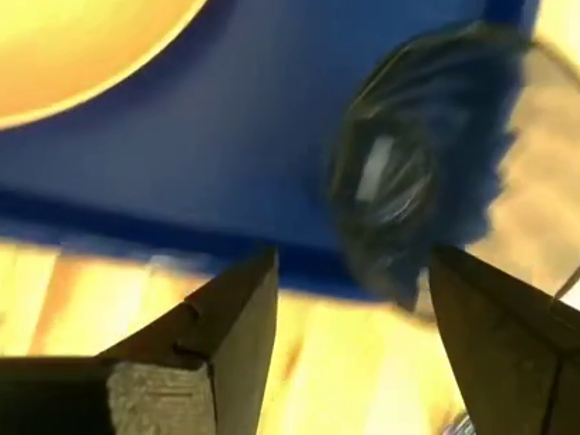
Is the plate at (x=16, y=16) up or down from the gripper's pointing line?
up
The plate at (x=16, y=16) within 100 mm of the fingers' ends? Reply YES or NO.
NO
